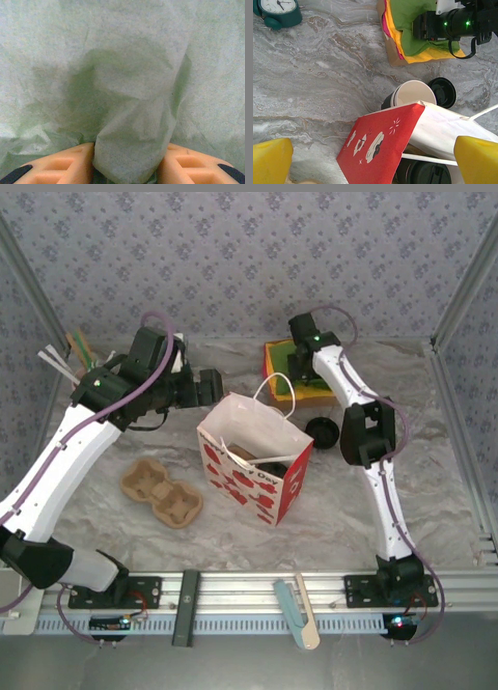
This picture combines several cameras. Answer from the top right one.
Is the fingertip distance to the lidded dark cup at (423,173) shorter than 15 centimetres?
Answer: No
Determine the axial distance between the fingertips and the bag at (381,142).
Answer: I'd say 2.8 inches.
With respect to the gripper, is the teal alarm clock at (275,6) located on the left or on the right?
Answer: Left, as far as I can tell.
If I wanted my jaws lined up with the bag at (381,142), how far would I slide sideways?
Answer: About 0.4 inches right, I think.
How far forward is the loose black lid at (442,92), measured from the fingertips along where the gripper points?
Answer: 13.8 inches.
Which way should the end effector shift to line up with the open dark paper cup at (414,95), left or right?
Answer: My answer: right.
